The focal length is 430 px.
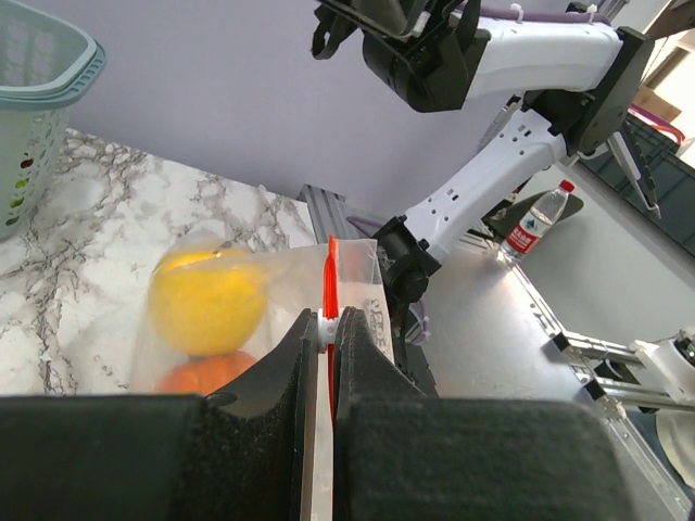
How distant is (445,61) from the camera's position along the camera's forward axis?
0.286 metres

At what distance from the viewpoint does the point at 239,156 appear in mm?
710

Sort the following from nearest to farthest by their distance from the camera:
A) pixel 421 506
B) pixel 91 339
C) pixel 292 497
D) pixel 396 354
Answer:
pixel 421 506 → pixel 292 497 → pixel 91 339 → pixel 396 354

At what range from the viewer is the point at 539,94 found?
1.523 feet

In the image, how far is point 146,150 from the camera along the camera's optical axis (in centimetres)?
65.9

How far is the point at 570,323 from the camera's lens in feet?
7.722

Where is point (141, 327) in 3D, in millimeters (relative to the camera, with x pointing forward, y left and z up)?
(400, 198, -58)

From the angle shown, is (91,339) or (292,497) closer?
(292,497)

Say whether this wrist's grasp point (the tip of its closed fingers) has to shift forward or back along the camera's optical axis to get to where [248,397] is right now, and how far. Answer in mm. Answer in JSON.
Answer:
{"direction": "back", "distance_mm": 75}

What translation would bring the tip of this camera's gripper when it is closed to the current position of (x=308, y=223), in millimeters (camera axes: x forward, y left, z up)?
(575, 65, 92)

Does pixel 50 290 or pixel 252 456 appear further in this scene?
pixel 50 290

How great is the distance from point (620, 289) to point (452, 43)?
2.328 m

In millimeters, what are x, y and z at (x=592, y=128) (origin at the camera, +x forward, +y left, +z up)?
(441, -252, 144)

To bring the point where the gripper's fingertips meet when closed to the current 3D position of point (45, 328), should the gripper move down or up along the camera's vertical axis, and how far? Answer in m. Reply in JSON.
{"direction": "down", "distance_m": 0.036}

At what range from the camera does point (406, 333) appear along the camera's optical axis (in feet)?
2.013

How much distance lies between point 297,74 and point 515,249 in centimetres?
67.2

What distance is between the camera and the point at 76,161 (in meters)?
0.542

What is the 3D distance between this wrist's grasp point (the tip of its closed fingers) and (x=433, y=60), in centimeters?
21.7

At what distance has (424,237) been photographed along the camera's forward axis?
50.7 cm

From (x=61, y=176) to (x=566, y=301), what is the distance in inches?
97.54

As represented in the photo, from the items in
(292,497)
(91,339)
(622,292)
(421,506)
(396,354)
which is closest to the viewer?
(421,506)

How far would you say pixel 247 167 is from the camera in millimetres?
728

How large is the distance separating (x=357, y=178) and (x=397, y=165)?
8.1cm

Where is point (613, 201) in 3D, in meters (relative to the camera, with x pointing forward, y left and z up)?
(2.311, -1.432, 0.356)

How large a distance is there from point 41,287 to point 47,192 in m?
0.147

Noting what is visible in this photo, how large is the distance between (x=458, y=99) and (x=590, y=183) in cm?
252.1

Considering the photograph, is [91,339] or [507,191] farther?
[507,191]
